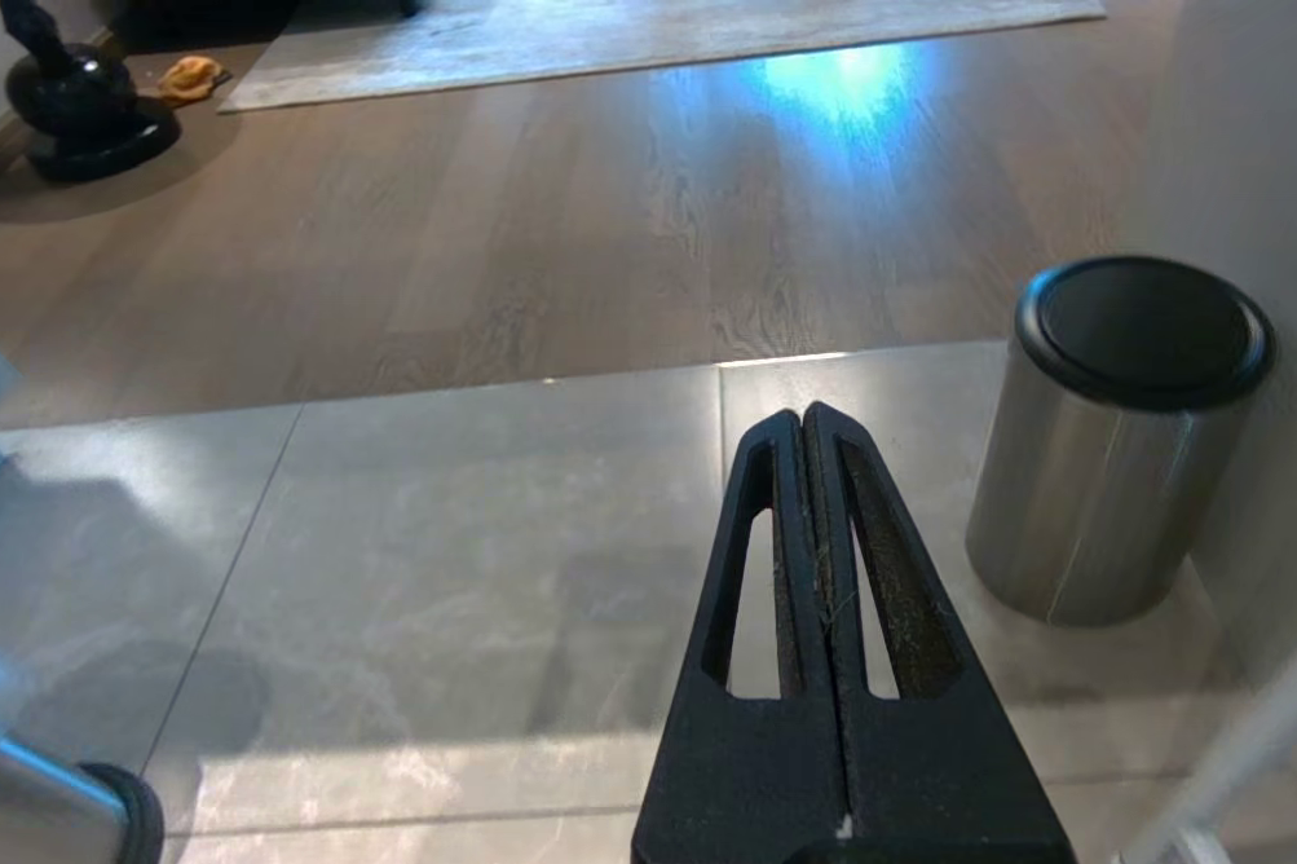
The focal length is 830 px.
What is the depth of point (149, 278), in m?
1.387
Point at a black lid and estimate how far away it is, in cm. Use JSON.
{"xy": [1145, 331], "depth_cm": 67.9}
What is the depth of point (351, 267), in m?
1.353
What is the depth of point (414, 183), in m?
1.514
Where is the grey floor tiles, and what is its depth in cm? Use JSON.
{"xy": [450, 542], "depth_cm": 96.7}
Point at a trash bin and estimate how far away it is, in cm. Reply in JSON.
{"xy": [21, 807], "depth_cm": 64.3}
